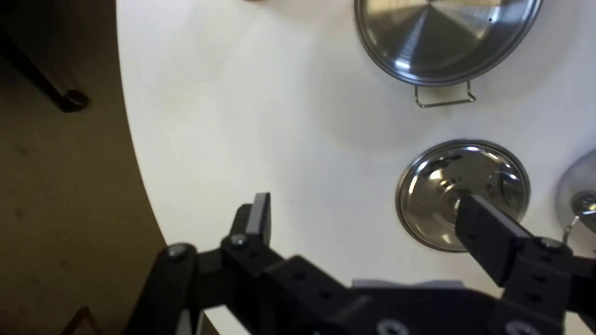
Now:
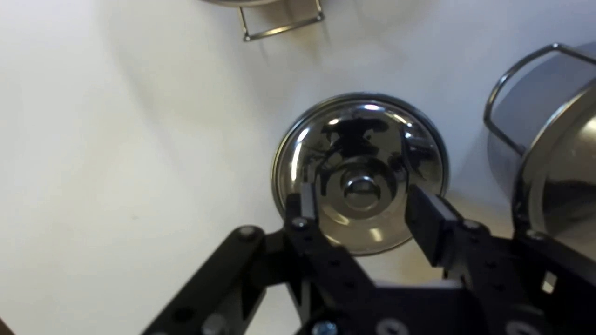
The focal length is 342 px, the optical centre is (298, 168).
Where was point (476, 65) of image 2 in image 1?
[559, 130]
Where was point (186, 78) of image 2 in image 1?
[349, 118]
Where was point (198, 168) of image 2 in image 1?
[343, 178]
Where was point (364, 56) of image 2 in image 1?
[478, 116]
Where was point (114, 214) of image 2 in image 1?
[275, 203]
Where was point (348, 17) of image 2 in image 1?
[471, 90]
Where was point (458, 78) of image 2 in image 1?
[544, 137]
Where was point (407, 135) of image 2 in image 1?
[502, 173]
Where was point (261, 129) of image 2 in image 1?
[394, 157]
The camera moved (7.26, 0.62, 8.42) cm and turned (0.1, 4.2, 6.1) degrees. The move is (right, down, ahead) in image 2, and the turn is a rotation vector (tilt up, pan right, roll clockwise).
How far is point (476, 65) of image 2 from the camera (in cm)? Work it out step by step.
Same point in image 1: (559, 130)
Lens distortion: small
Corrected for the turn = (559, 130) rotated by (-0.1, -4.2, -6.1) degrees = (516, 108)
Shift in y = 108 − 65 = 43 px
Pixels from centre = 108 − 168 = -60 px
Depth = (focal length × move down − pixels from centre × move ahead) / shift = (342 × 0.62 − (-60) × 8.42) / 43 = (212.04 − (-505.2)) / 43 = 717.24 / 43 = 16.7 cm
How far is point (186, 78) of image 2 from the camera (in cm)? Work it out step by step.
Same point in image 1: (349, 118)
Lens distortion: small
Corrected for the turn = (349, 118) rotated by (-0.1, -4.2, -6.1) degrees = (318, 115)
Shift in x = 318 − 186 = 132 px
Pixels from centre = 318 − 298 = 20 px
Depth = (focal length × move right − pixels from centre × move ahead) / shift = (342 × 7.26 − 20 × 8.42) / 132 = (2482.92 − 168.4) / 132 = 2314.52 / 132 = 17.5 cm
